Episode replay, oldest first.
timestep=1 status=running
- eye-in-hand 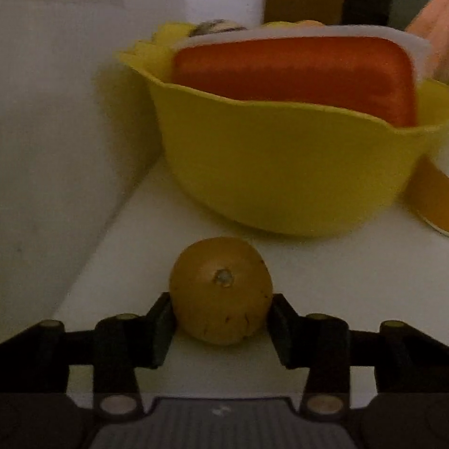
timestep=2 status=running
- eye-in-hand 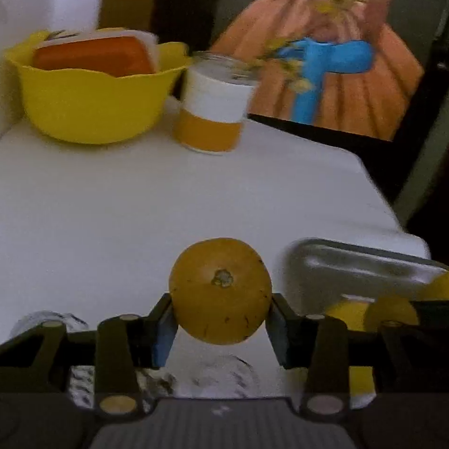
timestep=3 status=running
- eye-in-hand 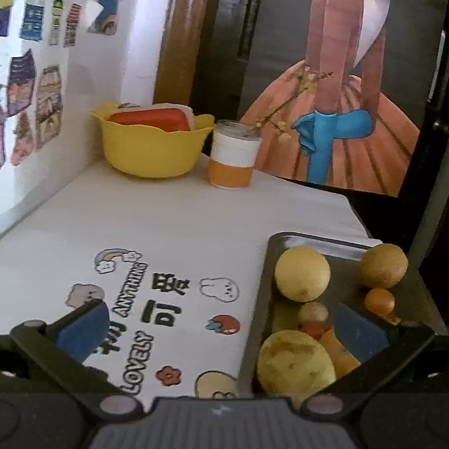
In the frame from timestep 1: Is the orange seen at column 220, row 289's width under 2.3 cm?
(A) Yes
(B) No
(B) No
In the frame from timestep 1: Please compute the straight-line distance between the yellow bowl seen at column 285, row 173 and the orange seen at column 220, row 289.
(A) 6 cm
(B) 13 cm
(A) 6 cm
